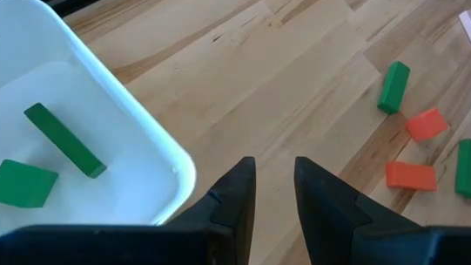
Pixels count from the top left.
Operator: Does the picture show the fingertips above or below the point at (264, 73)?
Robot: below
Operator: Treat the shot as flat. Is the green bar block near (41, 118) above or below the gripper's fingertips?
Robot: above
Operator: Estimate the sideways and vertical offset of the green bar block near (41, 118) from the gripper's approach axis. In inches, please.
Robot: left by 7.5 in; down by 0.9 in
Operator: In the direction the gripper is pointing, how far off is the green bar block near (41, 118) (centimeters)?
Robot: 12.8 cm
